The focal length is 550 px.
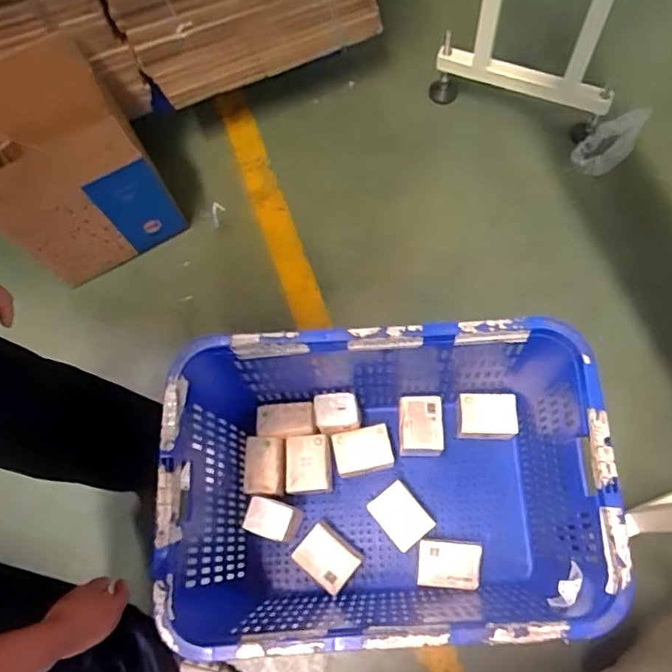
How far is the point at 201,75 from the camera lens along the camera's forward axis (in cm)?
137.4

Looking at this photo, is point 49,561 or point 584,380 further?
point 49,561

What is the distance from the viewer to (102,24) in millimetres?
1210

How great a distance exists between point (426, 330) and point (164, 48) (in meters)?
0.888

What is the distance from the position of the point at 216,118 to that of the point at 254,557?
45.05 inches

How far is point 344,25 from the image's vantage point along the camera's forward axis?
140.3 cm

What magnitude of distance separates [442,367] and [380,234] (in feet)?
2.067

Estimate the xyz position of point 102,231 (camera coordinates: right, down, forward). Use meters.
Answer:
(-0.522, -0.229, 1.311)

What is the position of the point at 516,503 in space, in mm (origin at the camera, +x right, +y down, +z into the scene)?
(384, 357, 1109)

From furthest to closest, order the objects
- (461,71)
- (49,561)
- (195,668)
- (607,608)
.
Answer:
(461,71)
(49,561)
(195,668)
(607,608)

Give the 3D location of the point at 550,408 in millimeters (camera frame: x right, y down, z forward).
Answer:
(406, 139, 995)

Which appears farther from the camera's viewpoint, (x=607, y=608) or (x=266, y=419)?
(x=266, y=419)

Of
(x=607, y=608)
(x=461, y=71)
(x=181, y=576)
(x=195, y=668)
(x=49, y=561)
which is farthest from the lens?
(x=461, y=71)

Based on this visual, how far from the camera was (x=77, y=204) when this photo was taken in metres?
1.203

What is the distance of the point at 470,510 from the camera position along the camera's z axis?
112.0 cm

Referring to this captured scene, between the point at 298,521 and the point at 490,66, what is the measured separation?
1193mm

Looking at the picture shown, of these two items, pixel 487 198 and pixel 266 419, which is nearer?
pixel 266 419

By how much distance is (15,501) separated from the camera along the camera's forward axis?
1.217 metres

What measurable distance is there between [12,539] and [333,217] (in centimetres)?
111.0

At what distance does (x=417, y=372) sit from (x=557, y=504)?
363mm

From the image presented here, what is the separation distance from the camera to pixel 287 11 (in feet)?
4.406

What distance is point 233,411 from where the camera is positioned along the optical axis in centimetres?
114.9

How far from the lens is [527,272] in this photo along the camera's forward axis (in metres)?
1.398
